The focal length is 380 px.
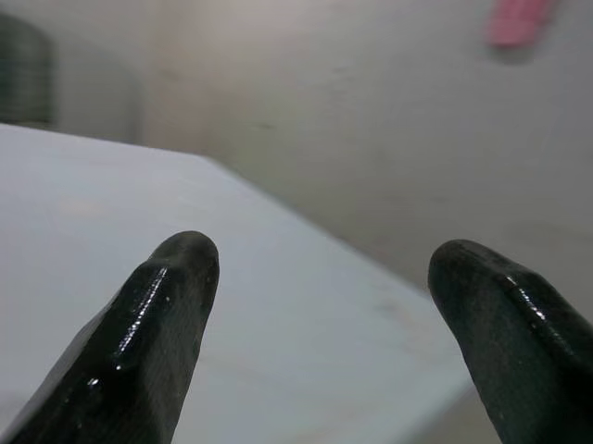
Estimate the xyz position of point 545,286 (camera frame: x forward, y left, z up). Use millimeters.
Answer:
(72, -47, -12)

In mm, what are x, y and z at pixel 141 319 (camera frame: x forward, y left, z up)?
(62, 27, -16)

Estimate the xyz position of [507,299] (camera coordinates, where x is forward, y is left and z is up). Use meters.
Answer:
(0.071, -0.039, -0.014)

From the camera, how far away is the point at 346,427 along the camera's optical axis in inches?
10.50

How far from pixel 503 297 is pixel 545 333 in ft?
0.033

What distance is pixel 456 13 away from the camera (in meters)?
0.795

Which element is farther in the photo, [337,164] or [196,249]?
[337,164]

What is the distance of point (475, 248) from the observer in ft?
0.297

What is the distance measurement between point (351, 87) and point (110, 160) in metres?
0.573

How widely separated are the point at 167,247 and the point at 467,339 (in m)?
0.072

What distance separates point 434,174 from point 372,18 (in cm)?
40.8

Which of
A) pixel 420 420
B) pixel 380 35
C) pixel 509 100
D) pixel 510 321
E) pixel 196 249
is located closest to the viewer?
pixel 510 321

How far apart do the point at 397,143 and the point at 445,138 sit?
101 millimetres

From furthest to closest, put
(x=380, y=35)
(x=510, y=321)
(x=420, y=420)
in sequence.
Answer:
1. (x=380, y=35)
2. (x=420, y=420)
3. (x=510, y=321)

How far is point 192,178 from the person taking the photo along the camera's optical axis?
29.15 inches

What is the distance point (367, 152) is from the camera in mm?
870

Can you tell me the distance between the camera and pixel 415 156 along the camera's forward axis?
2.655ft

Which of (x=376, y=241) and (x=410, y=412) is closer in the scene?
(x=410, y=412)

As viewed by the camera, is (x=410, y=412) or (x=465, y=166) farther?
(x=465, y=166)

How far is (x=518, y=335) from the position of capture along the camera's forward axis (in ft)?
0.221

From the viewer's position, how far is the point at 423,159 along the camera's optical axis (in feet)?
2.629

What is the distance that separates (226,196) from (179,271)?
0.650 m

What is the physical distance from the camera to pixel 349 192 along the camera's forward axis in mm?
896
